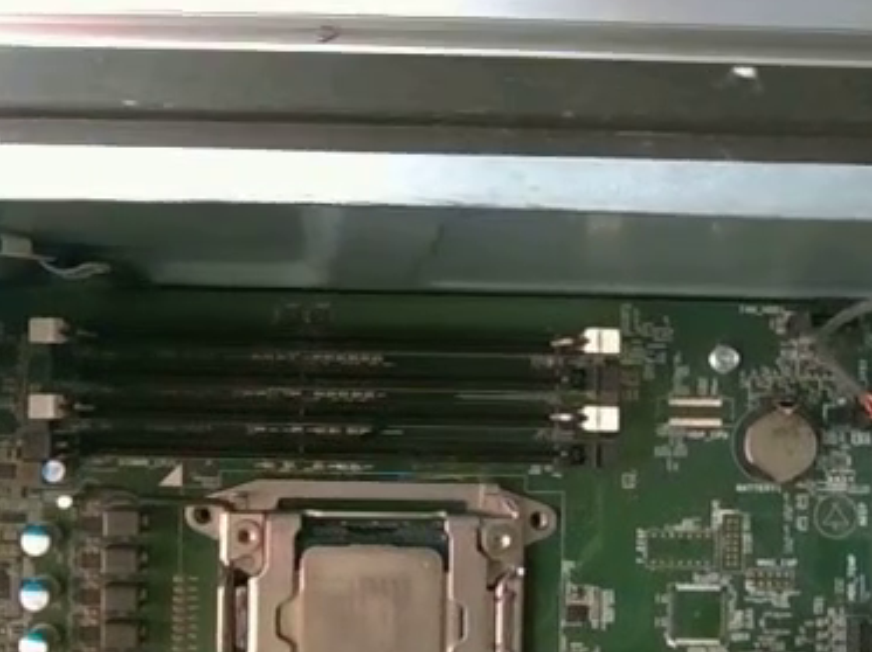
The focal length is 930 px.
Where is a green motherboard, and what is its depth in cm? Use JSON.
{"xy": [704, 580], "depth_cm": 26.0}
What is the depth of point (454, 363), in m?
0.26
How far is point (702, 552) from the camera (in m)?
0.26
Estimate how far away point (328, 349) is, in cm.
26.0
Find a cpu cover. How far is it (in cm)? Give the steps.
Pixel: (492, 604)
Edges: (215, 615), (519, 621)
Span in pixels = sqrt((519 - 215)**2 + (621 - 615)**2) = 304 px
Actual span ~ 8.3 cm
Depth = focal length * actual span / span in pixels = 930 * 8.3 / 304 = 25.4 cm
